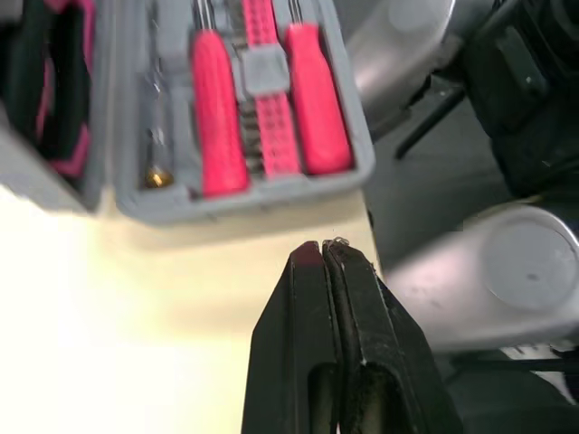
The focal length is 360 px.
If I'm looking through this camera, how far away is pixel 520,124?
The depth is 29.1 cm.
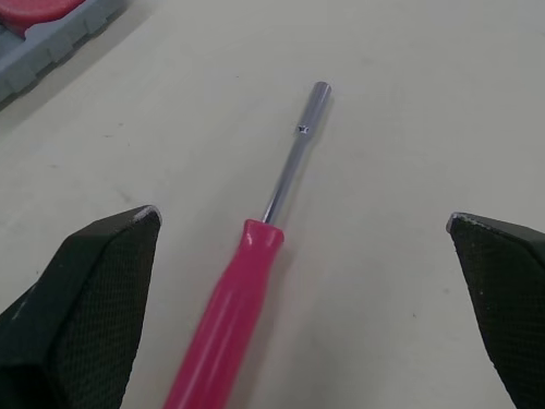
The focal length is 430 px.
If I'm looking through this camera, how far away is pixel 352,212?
The depth is 18.9 cm.
